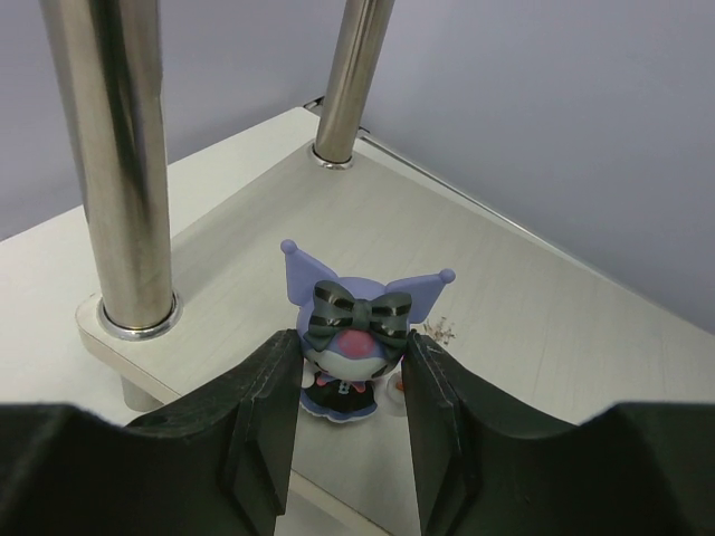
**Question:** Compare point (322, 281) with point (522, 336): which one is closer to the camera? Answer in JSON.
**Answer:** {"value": "point (322, 281)"}

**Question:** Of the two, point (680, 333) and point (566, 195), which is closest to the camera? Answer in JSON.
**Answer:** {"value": "point (680, 333)"}

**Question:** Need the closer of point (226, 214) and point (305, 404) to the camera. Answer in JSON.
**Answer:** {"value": "point (305, 404)"}

